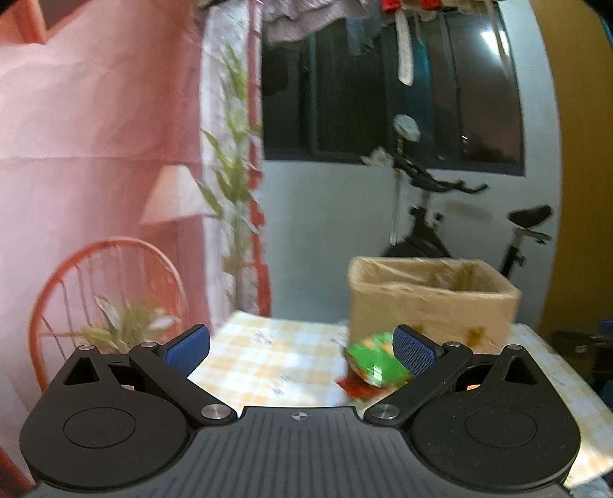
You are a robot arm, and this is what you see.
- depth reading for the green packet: 0.367m
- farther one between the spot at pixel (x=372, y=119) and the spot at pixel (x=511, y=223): The spot at pixel (x=372, y=119)
